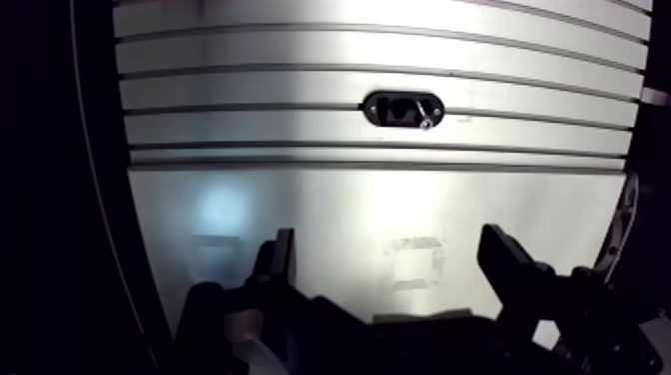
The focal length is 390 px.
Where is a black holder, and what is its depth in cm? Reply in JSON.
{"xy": [387, 108], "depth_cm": 45.6}
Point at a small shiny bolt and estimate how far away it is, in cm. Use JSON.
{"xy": [426, 123], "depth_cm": 46.1}
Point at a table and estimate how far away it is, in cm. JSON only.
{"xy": [559, 204], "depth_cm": 52.7}
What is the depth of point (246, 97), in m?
0.462
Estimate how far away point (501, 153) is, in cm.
50.1
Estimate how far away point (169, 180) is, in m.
0.497
